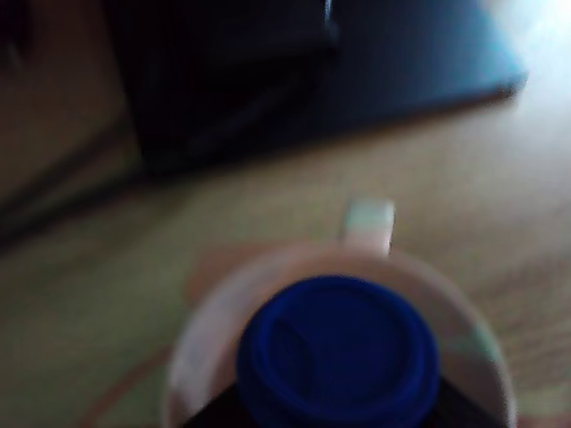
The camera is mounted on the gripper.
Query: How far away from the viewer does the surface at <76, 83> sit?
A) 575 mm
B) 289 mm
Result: B
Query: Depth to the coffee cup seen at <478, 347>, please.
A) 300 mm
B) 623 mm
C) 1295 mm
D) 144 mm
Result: D
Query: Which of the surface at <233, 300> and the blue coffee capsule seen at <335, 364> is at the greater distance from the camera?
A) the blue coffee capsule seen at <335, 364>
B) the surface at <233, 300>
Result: B
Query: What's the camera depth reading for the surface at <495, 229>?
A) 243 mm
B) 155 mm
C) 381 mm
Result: A
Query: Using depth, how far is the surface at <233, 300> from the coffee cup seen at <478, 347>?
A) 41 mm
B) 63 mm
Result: B
